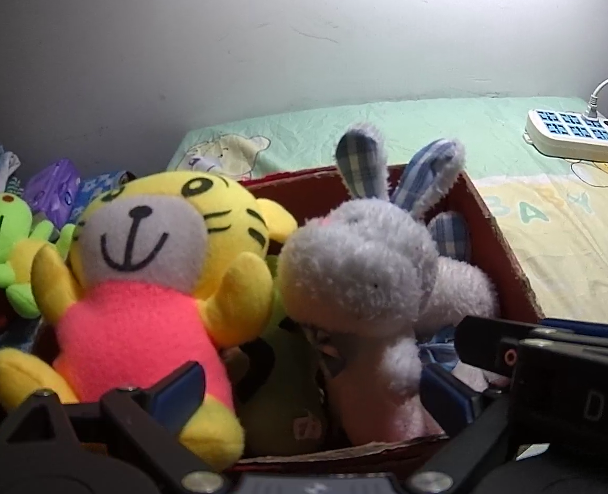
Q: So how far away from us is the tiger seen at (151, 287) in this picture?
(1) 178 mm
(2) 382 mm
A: 1
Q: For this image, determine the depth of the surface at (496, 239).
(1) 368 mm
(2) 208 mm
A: 2
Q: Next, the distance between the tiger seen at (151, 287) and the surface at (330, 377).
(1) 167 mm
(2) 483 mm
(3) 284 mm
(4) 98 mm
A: 4
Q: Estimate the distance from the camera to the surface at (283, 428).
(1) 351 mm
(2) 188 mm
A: 2
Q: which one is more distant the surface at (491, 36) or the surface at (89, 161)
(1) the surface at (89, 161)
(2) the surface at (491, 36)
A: 1
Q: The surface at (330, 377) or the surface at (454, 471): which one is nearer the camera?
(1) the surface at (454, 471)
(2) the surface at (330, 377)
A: 1
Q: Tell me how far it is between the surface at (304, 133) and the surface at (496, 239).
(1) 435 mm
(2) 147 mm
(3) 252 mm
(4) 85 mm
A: 1
